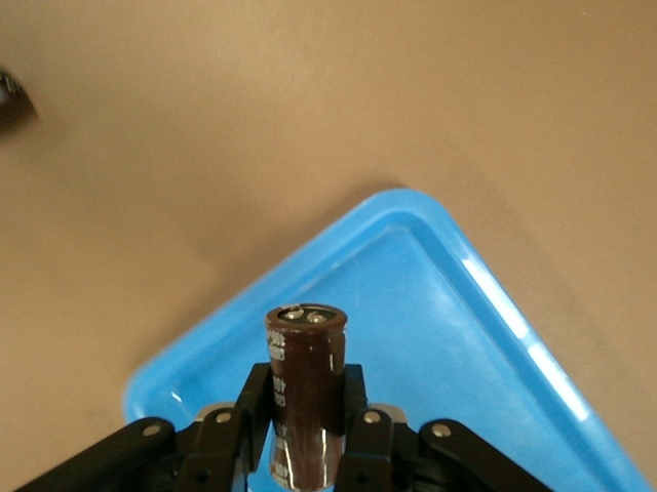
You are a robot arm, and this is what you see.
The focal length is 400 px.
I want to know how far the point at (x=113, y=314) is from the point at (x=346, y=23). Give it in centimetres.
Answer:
27.3
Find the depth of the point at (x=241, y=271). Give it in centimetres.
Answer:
29.1
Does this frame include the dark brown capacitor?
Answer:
Yes
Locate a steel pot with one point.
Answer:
No steel pot visible
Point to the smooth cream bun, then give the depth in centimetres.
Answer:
Not found
